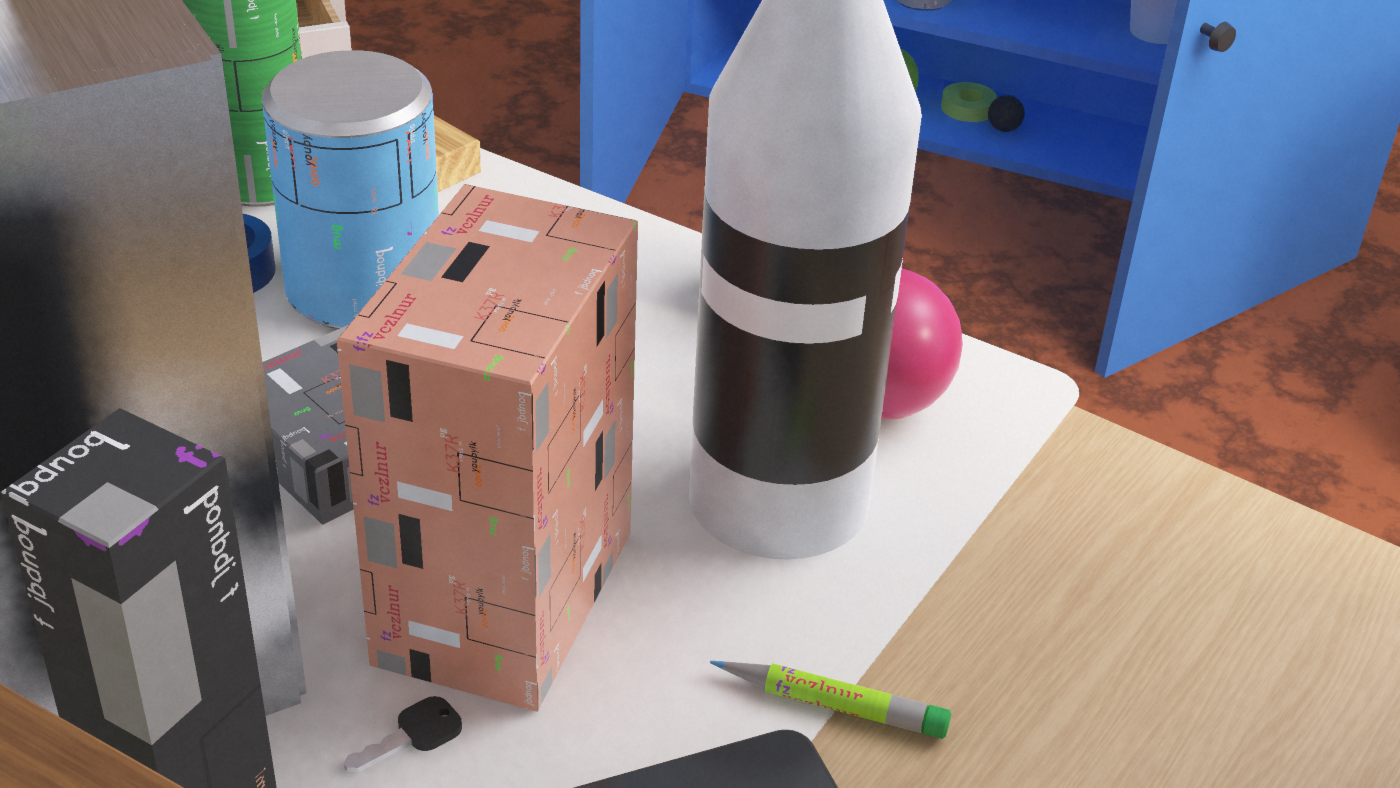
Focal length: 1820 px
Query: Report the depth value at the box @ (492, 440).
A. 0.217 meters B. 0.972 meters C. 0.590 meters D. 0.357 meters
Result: C
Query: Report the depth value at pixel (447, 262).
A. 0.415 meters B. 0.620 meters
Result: B
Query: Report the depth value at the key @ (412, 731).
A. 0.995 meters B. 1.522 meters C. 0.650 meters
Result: C
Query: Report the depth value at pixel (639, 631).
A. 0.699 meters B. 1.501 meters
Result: A
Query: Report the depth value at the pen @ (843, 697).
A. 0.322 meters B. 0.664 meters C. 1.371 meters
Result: B
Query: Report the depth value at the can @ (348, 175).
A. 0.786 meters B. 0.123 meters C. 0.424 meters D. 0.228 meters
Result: A
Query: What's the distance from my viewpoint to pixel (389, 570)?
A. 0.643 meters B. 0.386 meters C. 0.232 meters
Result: A
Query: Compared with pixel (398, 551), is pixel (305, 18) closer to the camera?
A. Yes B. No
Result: B
